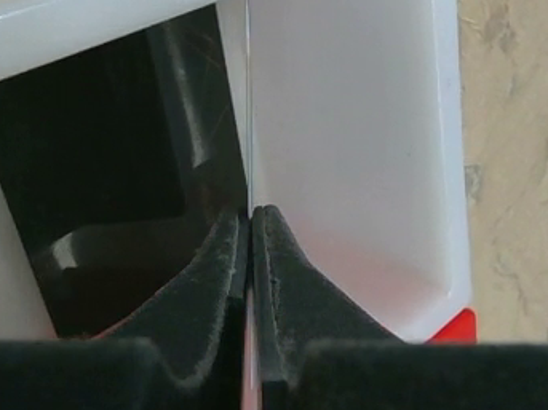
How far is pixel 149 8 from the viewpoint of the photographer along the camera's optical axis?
0.11 meters

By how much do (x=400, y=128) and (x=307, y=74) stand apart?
0.03m

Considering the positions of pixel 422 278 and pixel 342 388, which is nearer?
pixel 342 388

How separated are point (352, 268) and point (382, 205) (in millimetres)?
25

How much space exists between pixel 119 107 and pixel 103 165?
0.02 m

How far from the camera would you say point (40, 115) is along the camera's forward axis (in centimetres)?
17.2

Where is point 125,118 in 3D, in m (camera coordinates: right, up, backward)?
(-0.040, 0.024, -0.186)

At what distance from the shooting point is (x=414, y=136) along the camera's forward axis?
0.570 ft

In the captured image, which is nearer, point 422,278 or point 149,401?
point 149,401

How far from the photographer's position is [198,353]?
0.243ft

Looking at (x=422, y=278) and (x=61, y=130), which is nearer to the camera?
(x=61, y=130)

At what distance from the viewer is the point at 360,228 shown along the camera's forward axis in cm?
20.5

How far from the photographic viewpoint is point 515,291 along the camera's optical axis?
0.40 meters

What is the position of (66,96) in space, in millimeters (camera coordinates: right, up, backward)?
(-53, 28, -174)

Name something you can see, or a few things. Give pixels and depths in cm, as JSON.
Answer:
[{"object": "thin plastic credit card", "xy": [250, 101], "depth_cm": 21.5}, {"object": "white plastic bin", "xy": [47, 24], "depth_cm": 10.0}]

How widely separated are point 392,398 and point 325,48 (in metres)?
0.16

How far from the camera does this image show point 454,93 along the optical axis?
169 millimetres

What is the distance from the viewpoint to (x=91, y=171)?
0.19 meters
